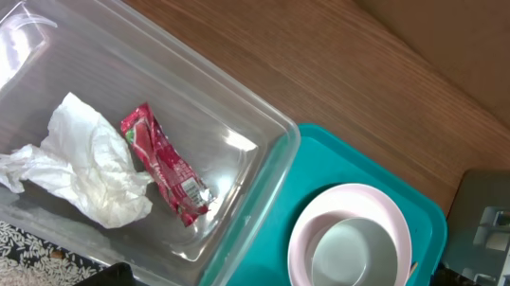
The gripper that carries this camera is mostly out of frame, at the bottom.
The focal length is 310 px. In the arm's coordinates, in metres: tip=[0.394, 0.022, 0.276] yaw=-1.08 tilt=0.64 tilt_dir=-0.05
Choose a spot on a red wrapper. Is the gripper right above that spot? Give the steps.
Red wrapper: at (184, 190)
Where the gripper would land: (197, 220)
Gap right in the picture ~ -0.014 m
Gap up in the picture ~ 0.031 m
Picture right, in the arm's axes = (cos(yaw), sin(yaw)) = (cos(-1.08), sin(-1.08)) = (0.471, -0.882)
Picture up, in the arm's axes = (-sin(yaw), cos(yaw)) = (0.882, 0.471)
Move = gap right * picture right + gap up * picture up = -0.014 * (0.471, -0.882) + 0.031 * (0.882, 0.471) = (0.021, 0.027) m
New position = tip + move = (0.394, 0.022) + (0.021, 0.027) = (0.415, 0.049) m
Length of the move = sqrt(0.021**2 + 0.027**2) = 0.034 m
Lined up (within 0.02 m)? 0.034 >= 0.02, so no
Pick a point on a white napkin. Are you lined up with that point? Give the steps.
White napkin: at (79, 166)
Where the gripper would land: (197, 220)
Gap right in the picture ~ -0.110 m
Gap up in the picture ~ 0.052 m
Picture right, in the arm's axes = (cos(yaw), sin(yaw)) = (cos(-1.08), sin(-1.08)) = (0.471, -0.882)
Picture up, in the arm's axes = (-sin(yaw), cos(yaw)) = (0.882, 0.471)
Move = gap right * picture right + gap up * picture up = -0.110 * (0.471, -0.882) + 0.052 * (0.882, 0.471) = (-0.006, 0.122) m
New position = tip + move = (0.394, 0.022) + (-0.006, 0.122) = (0.388, 0.144) m
Length of the move = sqrt((-0.006)**2 + 0.122**2) = 0.122 m
Lined up (within 0.02 m)? 0.122 >= 0.02, so no
